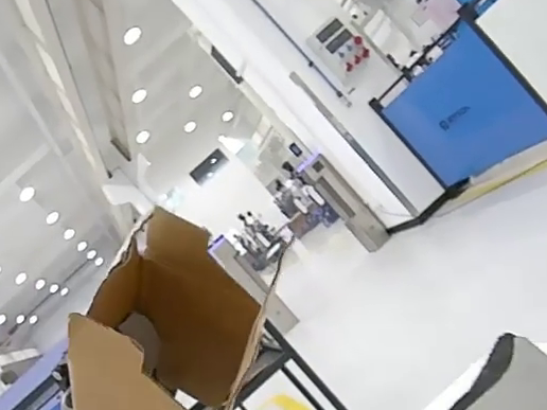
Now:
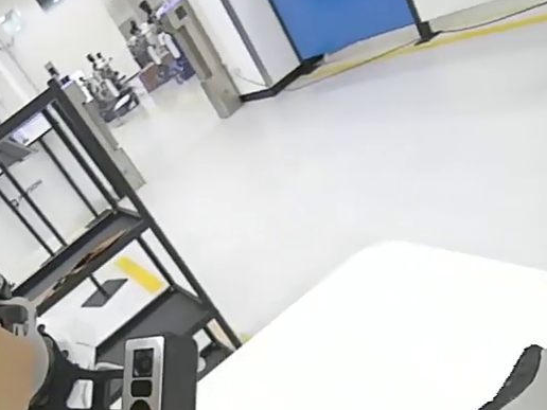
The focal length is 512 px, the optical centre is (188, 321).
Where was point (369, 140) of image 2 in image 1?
[523, 253]
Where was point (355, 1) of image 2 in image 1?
[493, 125]
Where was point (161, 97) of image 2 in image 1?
[311, 242]
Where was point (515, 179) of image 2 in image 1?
out of view
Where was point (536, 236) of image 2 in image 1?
out of view
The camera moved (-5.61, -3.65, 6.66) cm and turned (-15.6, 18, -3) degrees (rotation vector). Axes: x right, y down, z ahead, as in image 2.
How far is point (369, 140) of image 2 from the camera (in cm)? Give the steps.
Same point in image 1: (523, 253)
Lens distortion: too large to triangulate
Depth by eye ≈ 258.8 cm
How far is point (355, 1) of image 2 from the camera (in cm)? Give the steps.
Same point in image 1: (493, 125)
Lens distortion: too large to triangulate
Depth by eye ≈ 345.2 cm
